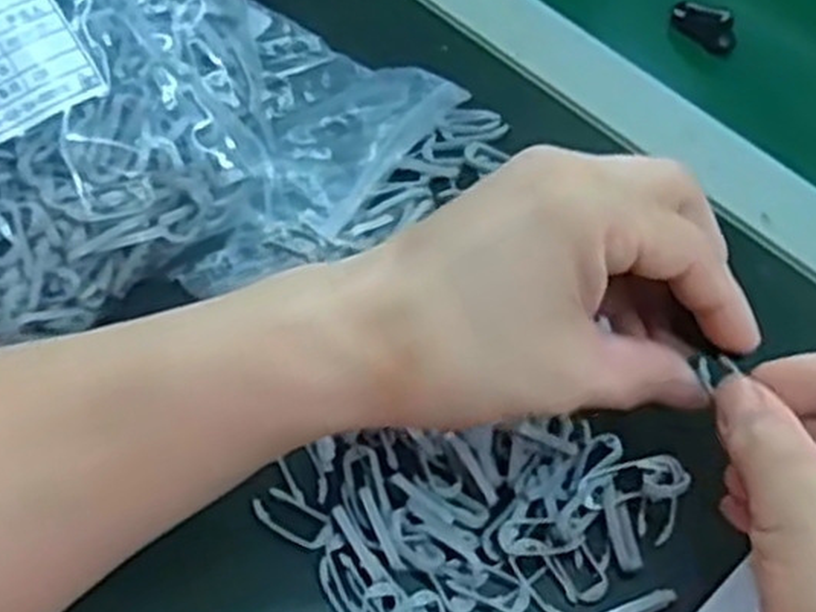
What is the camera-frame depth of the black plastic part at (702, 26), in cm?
54.1
